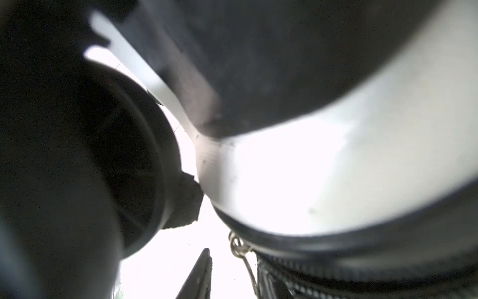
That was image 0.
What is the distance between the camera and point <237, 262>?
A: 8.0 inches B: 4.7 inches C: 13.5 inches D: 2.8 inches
A
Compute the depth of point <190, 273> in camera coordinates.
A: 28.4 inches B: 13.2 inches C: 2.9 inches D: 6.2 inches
C
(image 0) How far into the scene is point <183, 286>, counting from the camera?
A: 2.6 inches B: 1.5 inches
A
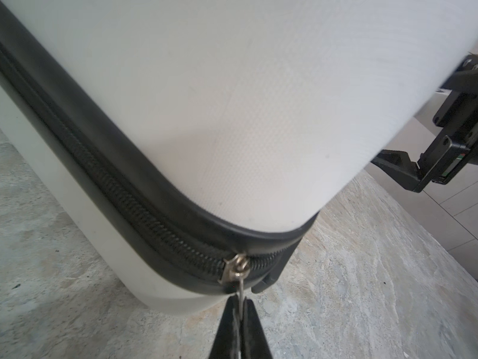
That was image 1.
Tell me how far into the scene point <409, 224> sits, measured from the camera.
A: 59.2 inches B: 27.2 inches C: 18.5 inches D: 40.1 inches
C
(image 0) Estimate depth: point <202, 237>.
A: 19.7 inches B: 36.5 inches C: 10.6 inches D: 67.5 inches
C
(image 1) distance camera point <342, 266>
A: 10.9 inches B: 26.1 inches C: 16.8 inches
A
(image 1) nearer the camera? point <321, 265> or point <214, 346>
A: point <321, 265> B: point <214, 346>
B
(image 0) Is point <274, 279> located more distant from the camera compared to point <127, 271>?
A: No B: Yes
A
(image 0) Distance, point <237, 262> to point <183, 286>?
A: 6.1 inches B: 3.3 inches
A
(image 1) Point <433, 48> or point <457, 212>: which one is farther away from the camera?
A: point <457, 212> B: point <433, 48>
A
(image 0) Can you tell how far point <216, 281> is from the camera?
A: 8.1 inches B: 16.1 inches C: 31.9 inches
A
